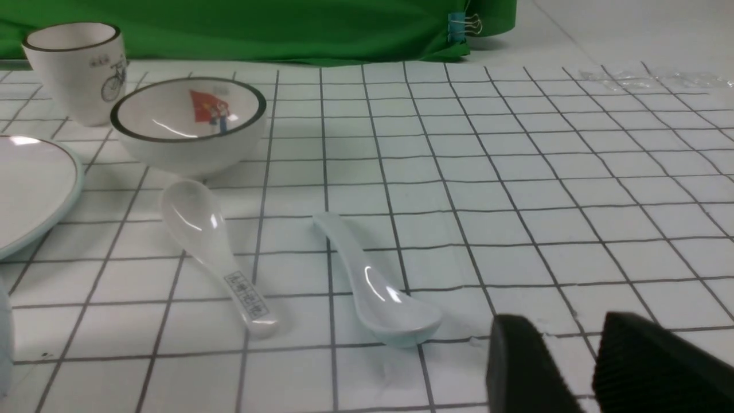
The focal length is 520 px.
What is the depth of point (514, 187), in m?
0.423
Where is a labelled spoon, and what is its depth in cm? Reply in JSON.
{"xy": [190, 205], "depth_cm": 35.4}
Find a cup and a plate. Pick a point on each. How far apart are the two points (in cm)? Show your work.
Cup: pixel (75, 50), depth ~ 42.3 cm
Plate: pixel (42, 171), depth ~ 39.6 cm
Offset in the image plane ~ 10.1 cm
Depth offset = 42.3 - 39.6 = 2.7 cm
Straight-line distance = sqrt(offset in the image plane**2 + depth offset**2) = sqrt(10.1**2 + 2.7**2) = 10.5 cm
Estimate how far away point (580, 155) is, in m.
0.469
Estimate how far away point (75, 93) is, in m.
0.451
